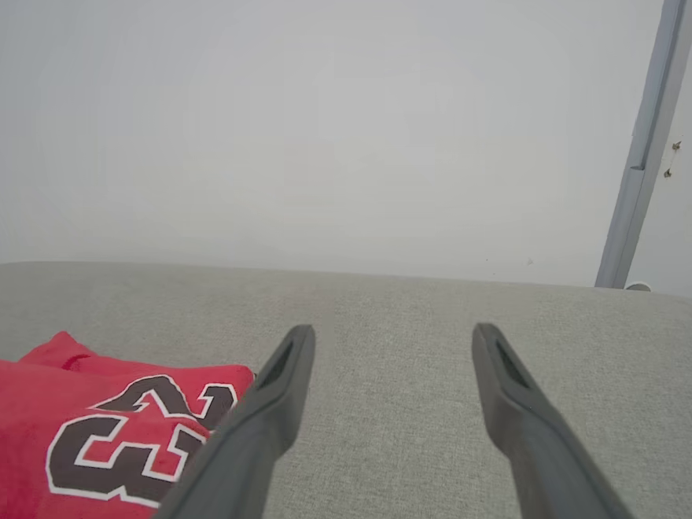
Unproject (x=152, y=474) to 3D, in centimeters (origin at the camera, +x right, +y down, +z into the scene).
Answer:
(-9.7, 10.8, 20.0)

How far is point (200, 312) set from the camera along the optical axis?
0.402 m

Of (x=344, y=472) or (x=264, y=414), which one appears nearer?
(x=264, y=414)

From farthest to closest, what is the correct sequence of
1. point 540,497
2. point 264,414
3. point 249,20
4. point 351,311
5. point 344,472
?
point 249,20 → point 351,311 → point 344,472 → point 264,414 → point 540,497

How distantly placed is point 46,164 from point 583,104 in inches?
32.84

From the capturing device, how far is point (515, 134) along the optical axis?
50.5cm

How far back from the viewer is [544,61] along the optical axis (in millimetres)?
459

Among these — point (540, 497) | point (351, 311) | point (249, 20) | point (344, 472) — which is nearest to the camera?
point (540, 497)

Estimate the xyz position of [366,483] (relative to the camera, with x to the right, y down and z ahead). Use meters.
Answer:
(0.012, 0.131, 0.222)

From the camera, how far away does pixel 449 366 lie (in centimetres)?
29.8

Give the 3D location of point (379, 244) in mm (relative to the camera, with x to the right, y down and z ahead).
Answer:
(55, -24, 624)

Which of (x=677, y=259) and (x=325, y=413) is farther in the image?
(x=677, y=259)

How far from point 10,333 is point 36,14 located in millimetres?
451

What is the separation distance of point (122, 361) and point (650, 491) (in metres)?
0.373

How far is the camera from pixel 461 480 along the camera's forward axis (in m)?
0.217

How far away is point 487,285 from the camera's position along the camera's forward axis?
41.3 cm

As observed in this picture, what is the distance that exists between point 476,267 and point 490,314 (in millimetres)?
258

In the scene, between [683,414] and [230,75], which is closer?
[683,414]

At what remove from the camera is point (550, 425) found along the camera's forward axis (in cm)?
7.0

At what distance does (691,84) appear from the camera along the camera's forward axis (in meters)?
0.462

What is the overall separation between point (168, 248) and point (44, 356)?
42.7 cm

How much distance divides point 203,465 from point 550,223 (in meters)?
0.586

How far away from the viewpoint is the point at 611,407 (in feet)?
0.825
